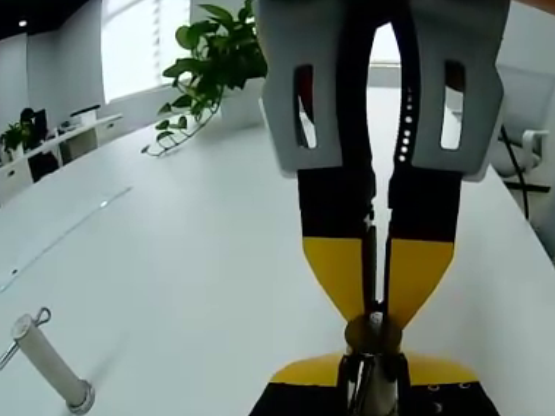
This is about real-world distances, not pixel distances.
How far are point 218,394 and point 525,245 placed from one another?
264mm

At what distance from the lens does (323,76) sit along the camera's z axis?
0.286ft

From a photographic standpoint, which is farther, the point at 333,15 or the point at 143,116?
the point at 143,116

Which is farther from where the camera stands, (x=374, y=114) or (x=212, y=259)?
(x=374, y=114)

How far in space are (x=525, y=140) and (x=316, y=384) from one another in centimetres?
149.5

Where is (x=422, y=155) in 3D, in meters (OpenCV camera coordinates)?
(0.042, -0.016, 0.082)

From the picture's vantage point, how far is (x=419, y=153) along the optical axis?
82 mm

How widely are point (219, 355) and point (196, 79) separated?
0.67 meters

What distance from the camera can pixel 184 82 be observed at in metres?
0.68

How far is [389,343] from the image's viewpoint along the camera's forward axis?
0.304 feet

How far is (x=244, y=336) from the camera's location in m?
0.18

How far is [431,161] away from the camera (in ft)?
0.27

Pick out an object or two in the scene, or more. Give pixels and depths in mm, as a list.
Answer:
- cotter pin (376, 333): 97 mm

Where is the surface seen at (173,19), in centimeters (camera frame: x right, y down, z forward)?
(-122.9, -188.9, 265.7)

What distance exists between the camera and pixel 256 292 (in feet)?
0.71

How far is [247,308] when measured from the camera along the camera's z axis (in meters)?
0.20

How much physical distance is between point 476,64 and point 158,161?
0.64 metres

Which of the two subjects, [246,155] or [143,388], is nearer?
[143,388]
